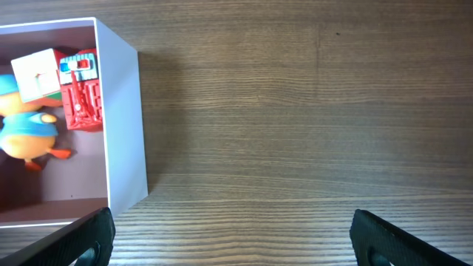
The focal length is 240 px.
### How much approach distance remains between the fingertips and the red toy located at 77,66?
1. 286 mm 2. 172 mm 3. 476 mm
2.

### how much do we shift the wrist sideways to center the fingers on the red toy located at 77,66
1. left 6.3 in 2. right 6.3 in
1.

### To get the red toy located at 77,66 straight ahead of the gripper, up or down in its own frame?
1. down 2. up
2.

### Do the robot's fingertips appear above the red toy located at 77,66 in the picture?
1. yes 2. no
2.

